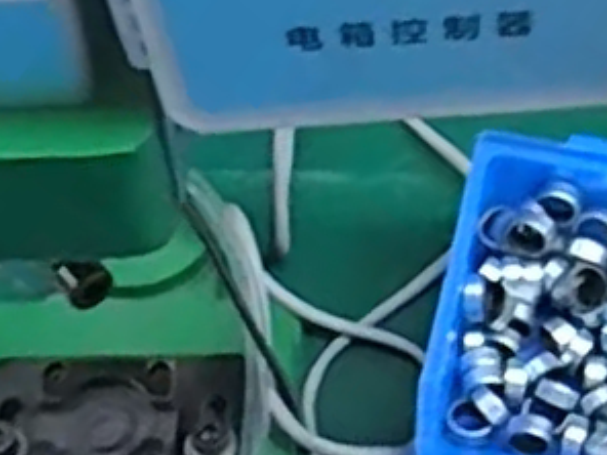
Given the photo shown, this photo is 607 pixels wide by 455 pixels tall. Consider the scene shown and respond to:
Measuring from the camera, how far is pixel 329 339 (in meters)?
0.504

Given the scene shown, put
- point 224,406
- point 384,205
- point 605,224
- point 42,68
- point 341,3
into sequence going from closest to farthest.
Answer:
point 341,3 → point 42,68 → point 224,406 → point 605,224 → point 384,205

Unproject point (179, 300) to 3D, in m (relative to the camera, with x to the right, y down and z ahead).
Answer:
(-0.047, 0.028, 0.481)

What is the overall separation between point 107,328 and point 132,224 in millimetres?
243

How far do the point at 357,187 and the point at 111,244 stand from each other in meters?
0.314

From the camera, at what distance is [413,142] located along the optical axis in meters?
0.563

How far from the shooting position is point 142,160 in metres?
0.231

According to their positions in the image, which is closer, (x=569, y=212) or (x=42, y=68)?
(x=42, y=68)

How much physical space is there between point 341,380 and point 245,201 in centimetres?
8.5

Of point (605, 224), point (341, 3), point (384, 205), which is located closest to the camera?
point (341, 3)

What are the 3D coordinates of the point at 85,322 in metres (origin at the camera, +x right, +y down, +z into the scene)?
(-0.082, 0.036, 0.480)

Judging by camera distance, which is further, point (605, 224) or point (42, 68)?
point (605, 224)

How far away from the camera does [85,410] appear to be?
0.428 meters

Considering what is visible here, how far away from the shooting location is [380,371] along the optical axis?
50.7 cm

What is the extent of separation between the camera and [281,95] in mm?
226

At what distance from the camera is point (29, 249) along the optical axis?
0.812ft

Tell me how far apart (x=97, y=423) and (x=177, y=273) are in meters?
0.074

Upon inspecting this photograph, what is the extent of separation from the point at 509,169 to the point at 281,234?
0.097m

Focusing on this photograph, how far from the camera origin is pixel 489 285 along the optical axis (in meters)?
0.478

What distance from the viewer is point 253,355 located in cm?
44.0

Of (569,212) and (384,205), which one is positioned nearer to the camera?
(569,212)

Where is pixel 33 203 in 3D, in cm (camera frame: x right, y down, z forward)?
(-5.0, -0.4, 23.8)
